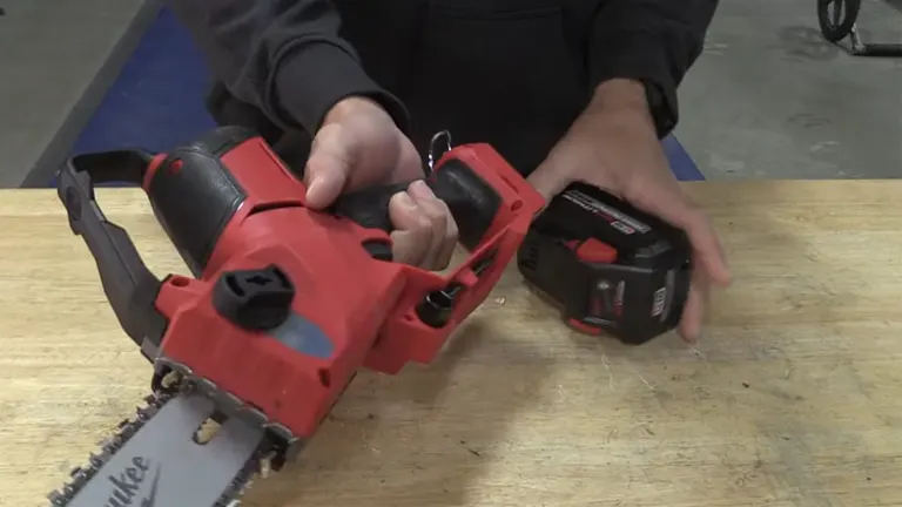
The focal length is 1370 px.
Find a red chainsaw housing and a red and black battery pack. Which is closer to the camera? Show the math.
Red chainsaw housing: at (324, 289), depth ≈ 83.1 cm
Red and black battery pack: at (607, 265), depth ≈ 99.3 cm
Depths: 83.1 < 99.3
Closer to the camera: red chainsaw housing
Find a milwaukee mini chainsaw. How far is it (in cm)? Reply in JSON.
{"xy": [269, 306], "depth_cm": 80.3}
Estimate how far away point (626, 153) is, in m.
1.10
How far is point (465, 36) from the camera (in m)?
1.18
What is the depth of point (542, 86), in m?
1.23
